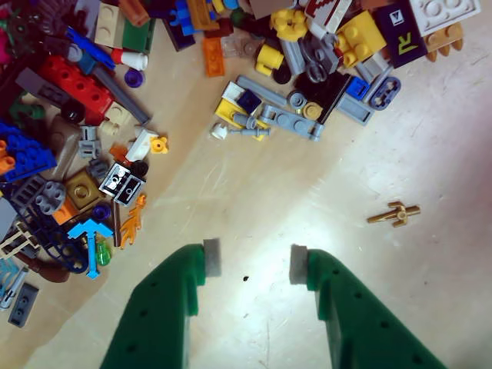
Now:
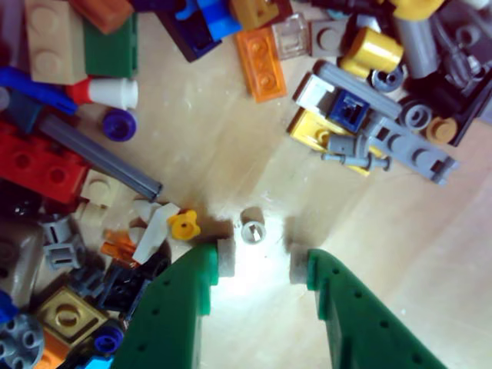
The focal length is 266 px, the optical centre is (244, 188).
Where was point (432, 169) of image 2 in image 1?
[309, 133]
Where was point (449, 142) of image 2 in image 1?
[317, 119]
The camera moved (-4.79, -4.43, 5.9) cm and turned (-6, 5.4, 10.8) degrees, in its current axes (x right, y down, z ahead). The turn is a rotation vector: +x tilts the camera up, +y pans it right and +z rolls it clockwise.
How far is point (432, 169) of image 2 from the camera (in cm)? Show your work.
In image 1: (309, 133)
Lens distortion: small
Corrected for the turn = (309, 133) rotated by (6, -5.4, -10.8) degrees = (270, 95)
Parallax in x = 270 - 432 = -162 px
Pixels from centre = 270 - 244 = 26 px
Depth = (focal length × move right - pixels from centre × move ahead) / parallax = (266 × (-4.79) - 26 × 5.9) / (-162) = (-1274.14 - 153.4) / (-162) = -1427.54 / (-162) = 8.8 cm
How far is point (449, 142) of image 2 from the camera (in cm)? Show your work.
In image 1: (317, 119)
Lens distortion: small
Corrected for the turn = (317, 119) rotated by (6, -5.4, -10.8) degrees = (276, 80)
Parallax in x = 276 - 449 = -173 px
Pixels from centre = 276 - 244 = 32 px
Depth = (focal length × move right - pixels from centre × move ahead) / parallax = (266 × (-4.79) - 32 × 5.9) / (-173) = (-1274.14 - 188.8) / (-173) = -1462.94 / (-173) = 8.5 cm
